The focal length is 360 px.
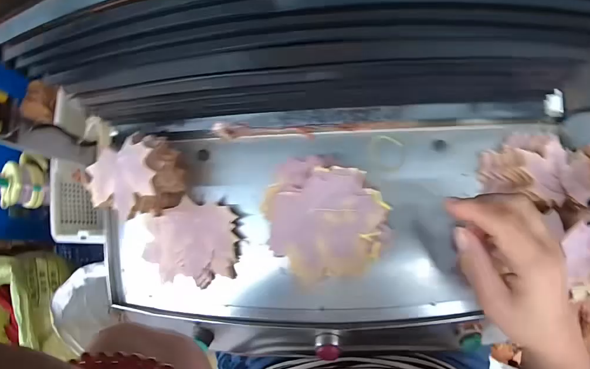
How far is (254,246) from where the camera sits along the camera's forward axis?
36.7cm

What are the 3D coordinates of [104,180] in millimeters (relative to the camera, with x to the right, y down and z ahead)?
(-200, 1, 335)

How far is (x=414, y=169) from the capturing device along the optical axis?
0.349 metres

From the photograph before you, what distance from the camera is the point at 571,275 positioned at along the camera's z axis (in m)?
0.253

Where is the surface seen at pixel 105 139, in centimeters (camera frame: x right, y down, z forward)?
(-22.6, -4.5, 37.9)

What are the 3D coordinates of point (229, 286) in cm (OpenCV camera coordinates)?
(-7.3, 10.7, 37.1)

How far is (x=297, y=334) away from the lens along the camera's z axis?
0.434 meters

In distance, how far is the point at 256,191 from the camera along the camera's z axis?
1.245 feet

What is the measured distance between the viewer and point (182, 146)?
38.4 cm

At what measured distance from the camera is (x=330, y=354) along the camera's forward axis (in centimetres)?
35.7

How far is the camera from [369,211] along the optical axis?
1.006 ft

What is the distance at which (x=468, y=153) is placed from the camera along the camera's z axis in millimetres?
332
